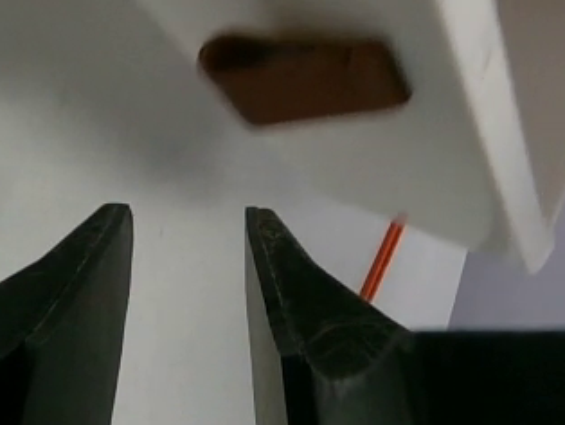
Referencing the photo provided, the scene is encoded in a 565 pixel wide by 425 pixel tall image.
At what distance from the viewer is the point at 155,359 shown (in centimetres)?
33.2

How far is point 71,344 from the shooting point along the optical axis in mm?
85

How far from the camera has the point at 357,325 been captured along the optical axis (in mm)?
87

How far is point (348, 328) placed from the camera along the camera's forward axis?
86 mm

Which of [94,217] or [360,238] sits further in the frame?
[360,238]

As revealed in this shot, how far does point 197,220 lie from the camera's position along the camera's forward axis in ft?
1.074

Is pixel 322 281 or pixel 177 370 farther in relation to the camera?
pixel 177 370

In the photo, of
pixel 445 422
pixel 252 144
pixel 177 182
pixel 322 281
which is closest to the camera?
pixel 445 422

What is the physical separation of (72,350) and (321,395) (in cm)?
4.9

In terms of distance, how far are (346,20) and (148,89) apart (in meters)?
0.164

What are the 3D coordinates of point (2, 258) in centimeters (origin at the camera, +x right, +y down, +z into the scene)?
(-9.4, 1.6, 23.3)

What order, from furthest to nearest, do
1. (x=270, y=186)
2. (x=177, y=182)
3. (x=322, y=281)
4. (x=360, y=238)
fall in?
(x=360, y=238) > (x=270, y=186) > (x=177, y=182) > (x=322, y=281)

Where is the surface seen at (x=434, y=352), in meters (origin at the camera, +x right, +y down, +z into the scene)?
(0.007, 0.007, 0.036)

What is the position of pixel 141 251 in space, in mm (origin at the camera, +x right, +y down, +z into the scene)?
(-60, 16, 298)

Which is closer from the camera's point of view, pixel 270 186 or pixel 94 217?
pixel 94 217

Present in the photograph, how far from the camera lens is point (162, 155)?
0.291 metres

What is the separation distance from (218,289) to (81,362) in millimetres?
272

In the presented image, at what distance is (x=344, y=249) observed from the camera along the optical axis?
1.611 feet

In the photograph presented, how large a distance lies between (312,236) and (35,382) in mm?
374

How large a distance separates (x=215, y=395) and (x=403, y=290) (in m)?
0.281

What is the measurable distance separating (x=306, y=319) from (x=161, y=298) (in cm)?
24.1

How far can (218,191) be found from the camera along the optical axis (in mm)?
335

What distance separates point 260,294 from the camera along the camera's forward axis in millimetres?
103
